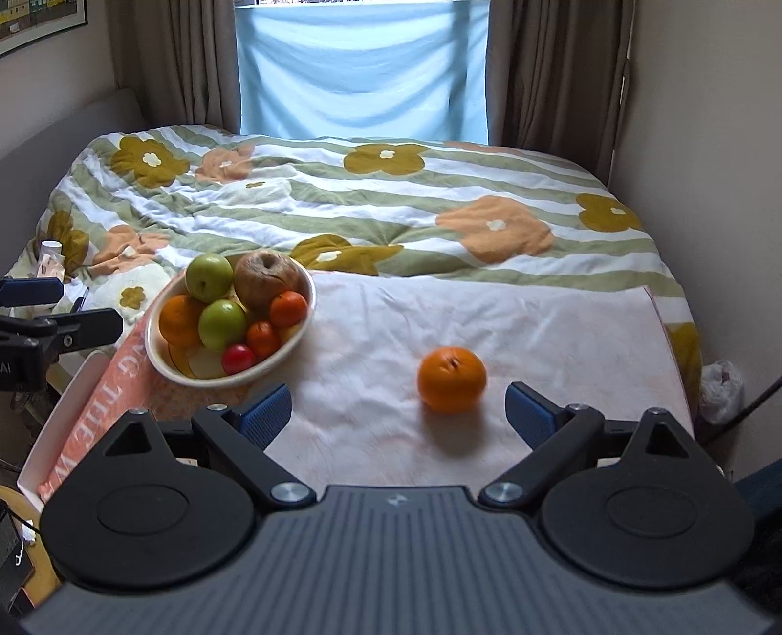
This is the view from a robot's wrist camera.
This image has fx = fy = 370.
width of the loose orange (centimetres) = 5.9
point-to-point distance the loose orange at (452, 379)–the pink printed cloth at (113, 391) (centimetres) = 35.7
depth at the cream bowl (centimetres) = 31.4
